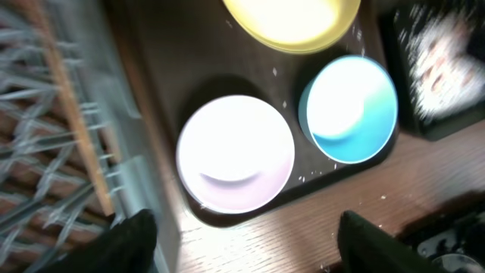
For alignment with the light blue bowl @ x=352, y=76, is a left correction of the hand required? no
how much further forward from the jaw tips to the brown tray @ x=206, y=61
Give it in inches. 8.5in
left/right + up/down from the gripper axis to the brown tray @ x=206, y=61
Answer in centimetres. left 4.2cm / up 2.6cm
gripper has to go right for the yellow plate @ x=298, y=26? yes
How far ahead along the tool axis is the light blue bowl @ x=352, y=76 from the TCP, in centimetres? 23.1cm
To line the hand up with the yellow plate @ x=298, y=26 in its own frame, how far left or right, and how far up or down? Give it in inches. right 2.6in / up 2.4in
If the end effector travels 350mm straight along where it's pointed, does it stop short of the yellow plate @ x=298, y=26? no
